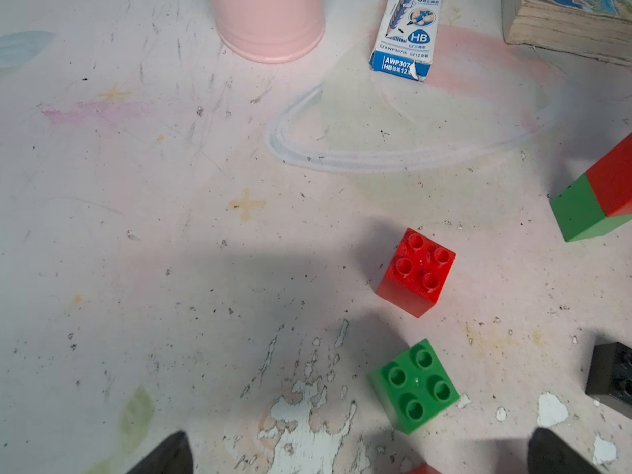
How far in front of the tool tip does the red square at 415,273 sit along the gripper's pointing direction, ignoring sideways offset, in m?
Answer:
0.102
How far in front of the tool tip does the green square at 413,386 sit along the gripper's pointing direction, ignoring sideways offset, in m?
Answer:
0.060
How far in front of the tool tip does the black square at 627,386 sit along the gripper's pointing direction, ignoring sideways offset, in m?
Answer:
0.079
Which side of the fingers is the green square at 413,386 on, and how far over, in m?
Answer:
0.027 right
